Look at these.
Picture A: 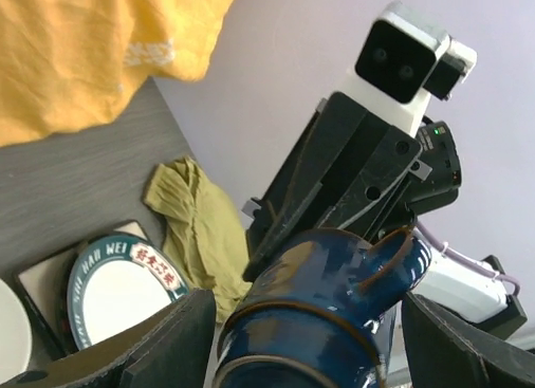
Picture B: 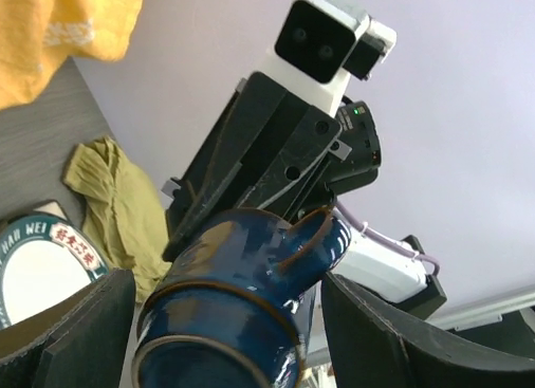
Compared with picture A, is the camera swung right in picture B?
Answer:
Yes.
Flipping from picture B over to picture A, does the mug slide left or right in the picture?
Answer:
Right.
